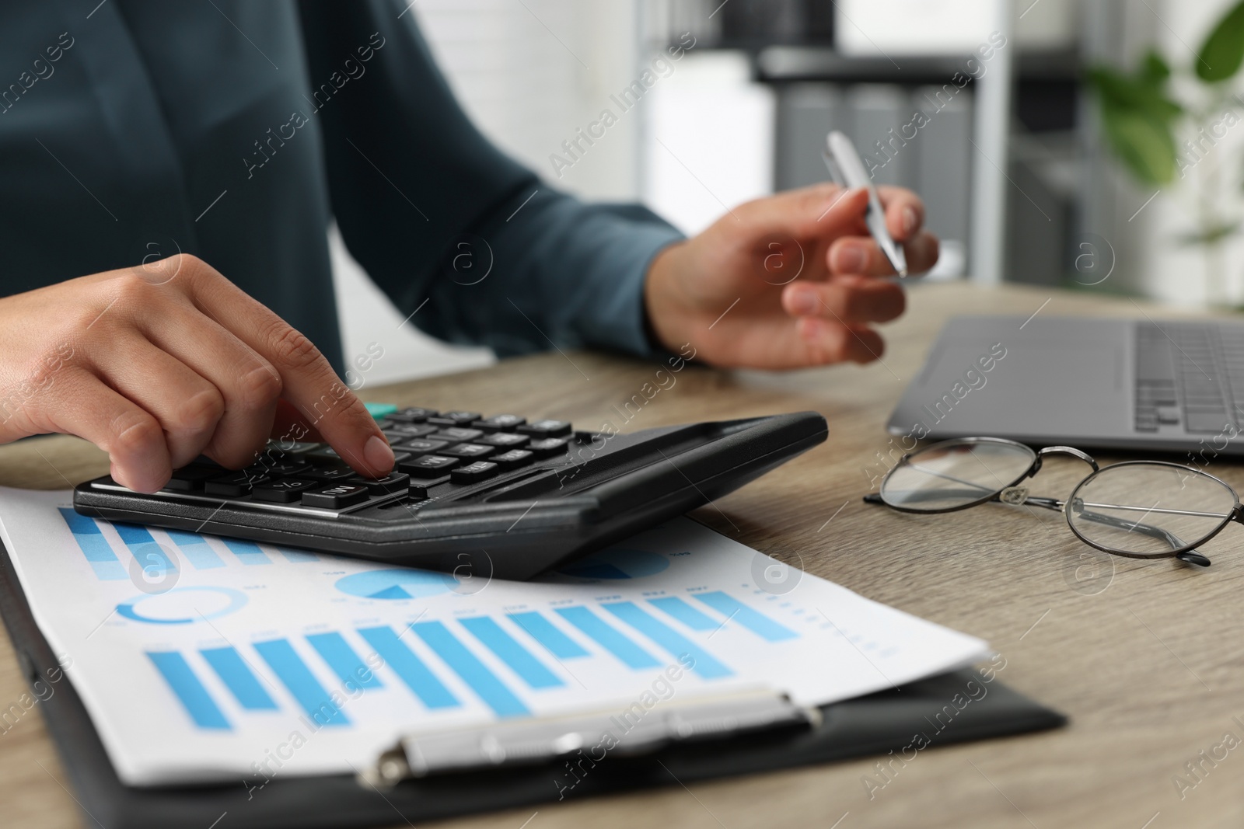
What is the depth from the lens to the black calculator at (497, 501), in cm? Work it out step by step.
Opposite edges: (77, 506), (827, 426)
Real span parallel to the image plane ≈ 31.5 cm
Span in the image = sqrt((827 - 77)^2 + (506 - 426)^2) = 754 px
Focal length ≈ 1080 px
Depth = focal length * real span / span in the image = 1080 * 31.5 / 754 = 45.1 cm
